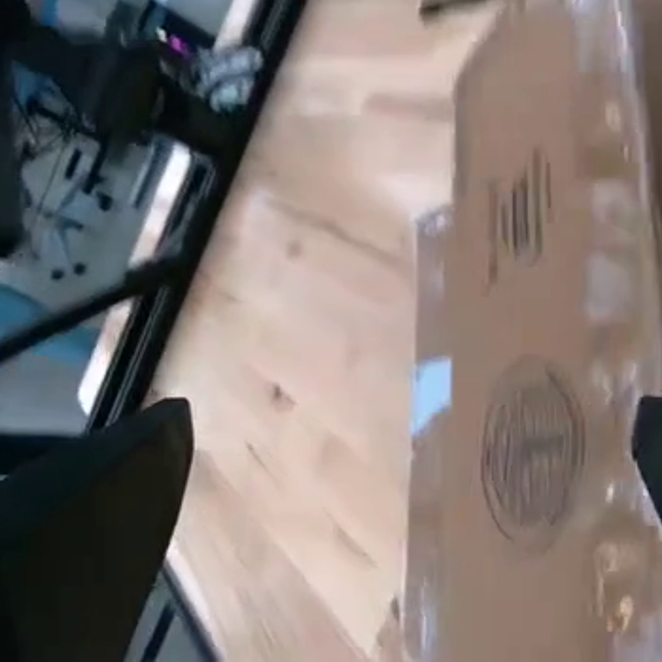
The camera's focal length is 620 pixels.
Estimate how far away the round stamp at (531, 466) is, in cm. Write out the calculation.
Physical span ≈ 5.6 cm
Opposite edges: (523, 548), (542, 359)
Span in pixels = sqrt((542 - 523)^2 + (548 - 359)^2) = 190 px
Distance from the camera = focal length * physical span / span in pixels = 620 * 5.6 / 190 = 18.3 cm
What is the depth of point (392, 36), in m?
0.469
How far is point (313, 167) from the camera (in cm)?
51.1
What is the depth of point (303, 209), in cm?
50.5
